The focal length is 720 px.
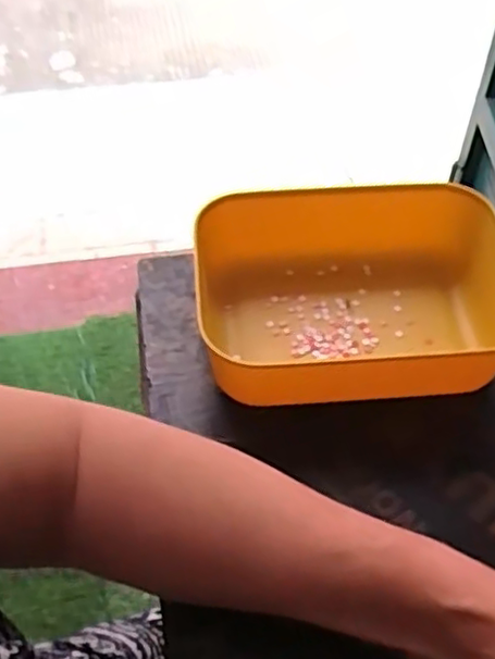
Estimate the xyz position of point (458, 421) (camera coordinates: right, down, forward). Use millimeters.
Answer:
(126, 55, 428)

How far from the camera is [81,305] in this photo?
5.197 ft

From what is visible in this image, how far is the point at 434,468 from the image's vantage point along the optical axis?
41.1cm

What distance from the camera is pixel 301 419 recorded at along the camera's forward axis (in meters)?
0.432

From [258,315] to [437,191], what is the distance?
14.0 centimetres

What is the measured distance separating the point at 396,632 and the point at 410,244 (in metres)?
0.280

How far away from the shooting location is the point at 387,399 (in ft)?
1.407

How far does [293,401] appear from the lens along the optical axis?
423mm

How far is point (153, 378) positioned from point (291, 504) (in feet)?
0.528

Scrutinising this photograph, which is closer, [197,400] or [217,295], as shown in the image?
[197,400]

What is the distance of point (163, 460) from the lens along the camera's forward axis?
330 mm

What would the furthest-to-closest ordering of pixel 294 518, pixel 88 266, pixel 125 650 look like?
pixel 88 266
pixel 125 650
pixel 294 518

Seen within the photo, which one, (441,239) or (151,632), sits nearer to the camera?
(441,239)

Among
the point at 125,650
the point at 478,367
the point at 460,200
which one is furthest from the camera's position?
the point at 125,650

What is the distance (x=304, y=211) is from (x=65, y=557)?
266 millimetres

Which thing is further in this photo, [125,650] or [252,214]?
[125,650]

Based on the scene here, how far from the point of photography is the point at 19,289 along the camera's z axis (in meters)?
1.570

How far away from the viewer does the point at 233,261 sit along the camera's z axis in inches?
19.45

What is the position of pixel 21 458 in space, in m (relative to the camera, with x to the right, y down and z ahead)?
(-0.105, 0.060, 0.330)

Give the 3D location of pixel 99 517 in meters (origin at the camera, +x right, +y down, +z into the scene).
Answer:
(-0.069, 0.087, 0.331)

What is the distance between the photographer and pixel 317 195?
0.476 m

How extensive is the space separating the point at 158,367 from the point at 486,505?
21.3cm
